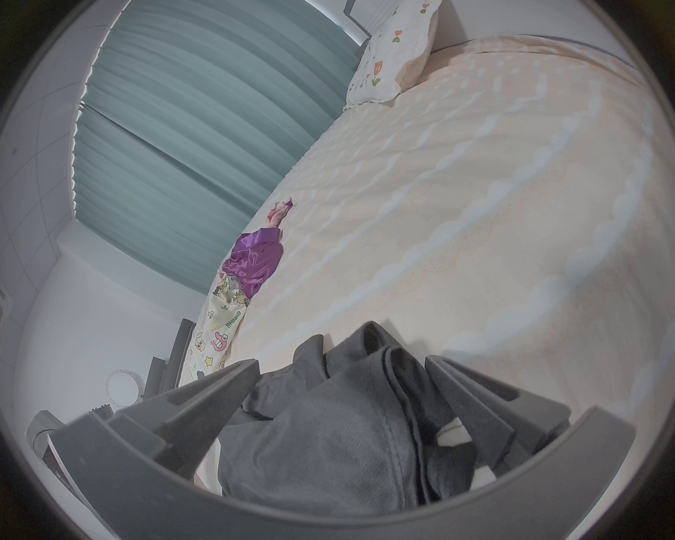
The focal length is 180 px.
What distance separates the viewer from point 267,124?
3.495 ft

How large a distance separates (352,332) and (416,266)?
76 millimetres

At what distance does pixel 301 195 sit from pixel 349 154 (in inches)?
6.78

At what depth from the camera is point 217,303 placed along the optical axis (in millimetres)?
369

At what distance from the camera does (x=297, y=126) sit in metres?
1.11

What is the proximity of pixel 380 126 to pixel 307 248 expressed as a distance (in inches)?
12.02

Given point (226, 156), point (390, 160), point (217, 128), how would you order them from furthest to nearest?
point (226, 156) > point (217, 128) > point (390, 160)

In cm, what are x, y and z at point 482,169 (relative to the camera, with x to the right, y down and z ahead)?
(12.6, -8.7, 11.8)

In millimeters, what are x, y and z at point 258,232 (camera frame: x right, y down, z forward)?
(-187, -90, 407)

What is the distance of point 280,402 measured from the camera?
5.86 inches

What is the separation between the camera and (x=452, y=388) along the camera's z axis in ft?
0.20

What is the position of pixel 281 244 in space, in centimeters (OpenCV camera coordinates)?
(-12.3, -5.6, 39.1)

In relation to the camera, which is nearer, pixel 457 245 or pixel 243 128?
pixel 457 245

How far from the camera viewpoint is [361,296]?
0.16 meters

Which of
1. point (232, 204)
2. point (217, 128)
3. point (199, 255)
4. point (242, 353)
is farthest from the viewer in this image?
point (199, 255)

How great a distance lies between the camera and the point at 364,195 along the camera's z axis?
0.773 ft

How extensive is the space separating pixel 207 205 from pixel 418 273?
6.321ft

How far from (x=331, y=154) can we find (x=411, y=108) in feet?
0.87

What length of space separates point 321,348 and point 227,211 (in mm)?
1818

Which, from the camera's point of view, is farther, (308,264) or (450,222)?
(308,264)

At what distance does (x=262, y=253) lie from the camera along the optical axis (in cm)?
35.9

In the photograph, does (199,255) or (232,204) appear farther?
(199,255)

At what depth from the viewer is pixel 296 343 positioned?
19.7cm
